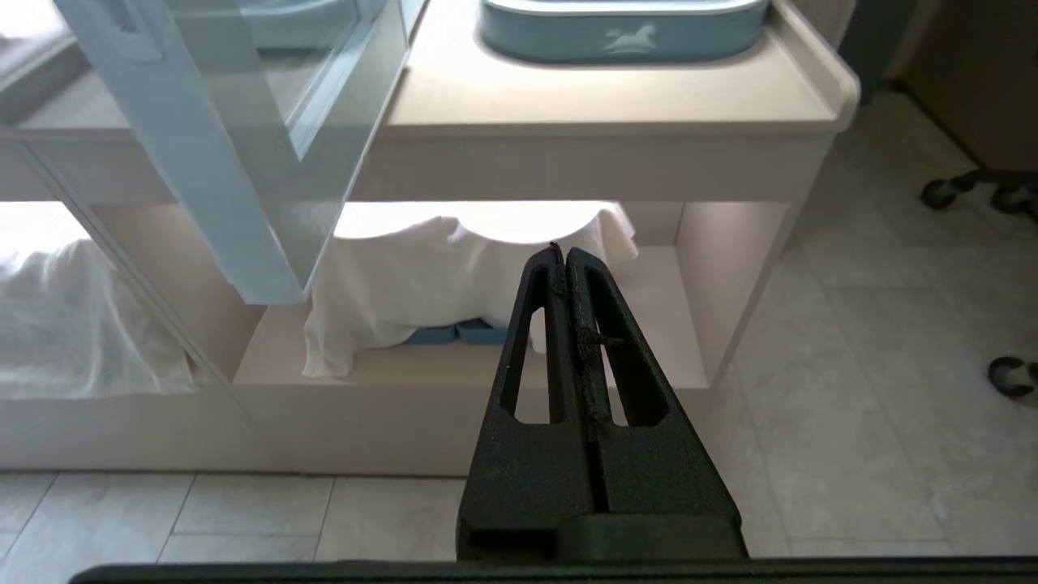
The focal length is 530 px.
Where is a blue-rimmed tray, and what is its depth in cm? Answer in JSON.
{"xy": [619, 28], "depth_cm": 56.0}
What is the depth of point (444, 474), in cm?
115.4
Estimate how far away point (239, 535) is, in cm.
112.1
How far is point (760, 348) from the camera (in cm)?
140.1
